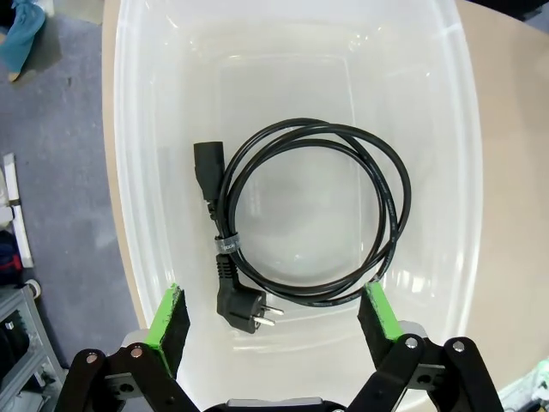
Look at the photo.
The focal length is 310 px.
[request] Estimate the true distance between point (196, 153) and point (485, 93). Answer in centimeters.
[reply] 32.2 cm
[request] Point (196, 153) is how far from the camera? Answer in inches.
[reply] That's 9.0 in.
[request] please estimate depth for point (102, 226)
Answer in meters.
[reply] That's 1.093 m.
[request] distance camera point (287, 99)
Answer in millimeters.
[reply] Roughly 252 mm.
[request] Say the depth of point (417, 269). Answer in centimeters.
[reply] About 23.7 cm from the camera.
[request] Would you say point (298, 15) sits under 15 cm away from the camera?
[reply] no
